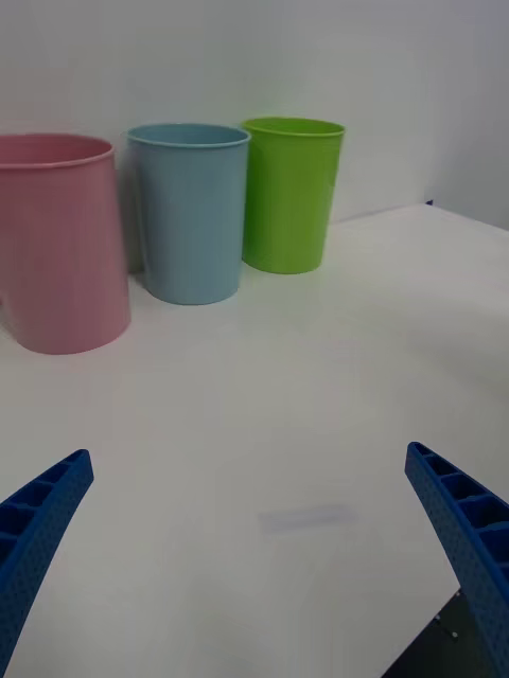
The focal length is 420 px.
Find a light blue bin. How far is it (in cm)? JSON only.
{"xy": [191, 196], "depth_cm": 52.3}
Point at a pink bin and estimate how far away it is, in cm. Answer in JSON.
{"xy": [63, 267], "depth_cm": 44.9}
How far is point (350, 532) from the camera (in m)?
0.330
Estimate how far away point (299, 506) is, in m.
0.348
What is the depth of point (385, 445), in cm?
40.5
